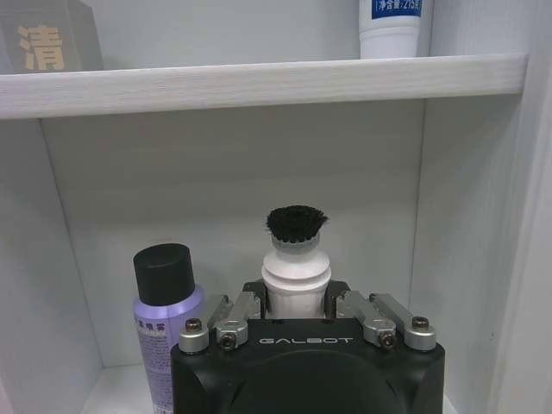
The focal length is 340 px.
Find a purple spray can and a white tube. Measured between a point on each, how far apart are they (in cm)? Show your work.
Purple spray can: pixel (166, 323), depth ≈ 20.0 cm
White tube: pixel (392, 26), depth ≈ 18.6 cm
Gap across the image ≈ 21.4 cm
Depth gap = 20.0 - 18.6 = 1.4 cm
Distance = √(gap across the image² + depth gap²) = √(21.4² + 1.4²) = 21.4 cm
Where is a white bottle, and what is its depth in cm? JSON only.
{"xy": [297, 271], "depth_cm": 19.2}
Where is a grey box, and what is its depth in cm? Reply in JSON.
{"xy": [47, 37], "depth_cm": 16.3}
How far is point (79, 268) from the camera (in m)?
0.256
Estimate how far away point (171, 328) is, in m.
0.201
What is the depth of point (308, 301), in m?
0.194
